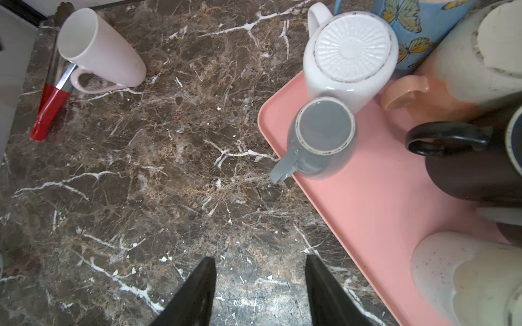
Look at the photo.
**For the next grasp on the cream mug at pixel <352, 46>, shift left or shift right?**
Right

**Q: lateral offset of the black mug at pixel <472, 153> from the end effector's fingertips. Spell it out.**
Right: twenty centimetres

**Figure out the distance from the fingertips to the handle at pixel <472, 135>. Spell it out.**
Twenty centimetres

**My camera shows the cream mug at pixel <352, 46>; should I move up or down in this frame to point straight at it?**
Up

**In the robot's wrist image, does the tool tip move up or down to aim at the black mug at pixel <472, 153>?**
Up

